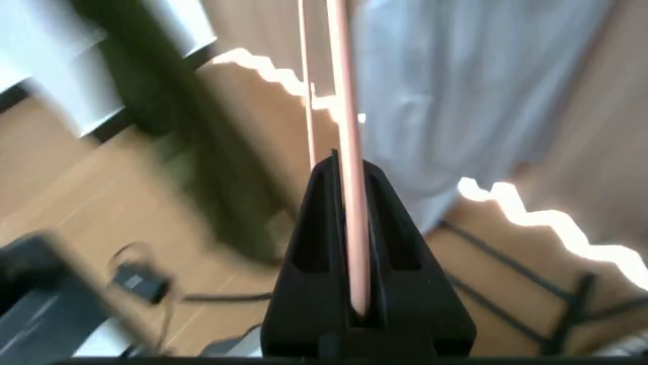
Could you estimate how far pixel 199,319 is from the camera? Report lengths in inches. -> 44.6 in.
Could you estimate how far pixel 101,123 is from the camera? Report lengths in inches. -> 63.4 in.
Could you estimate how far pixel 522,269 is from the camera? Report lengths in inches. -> 39.0 in.
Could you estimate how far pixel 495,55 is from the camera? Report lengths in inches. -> 17.4 in.
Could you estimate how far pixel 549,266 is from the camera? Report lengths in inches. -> 38.7 in.
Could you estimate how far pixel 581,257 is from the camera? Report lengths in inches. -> 38.3 in.
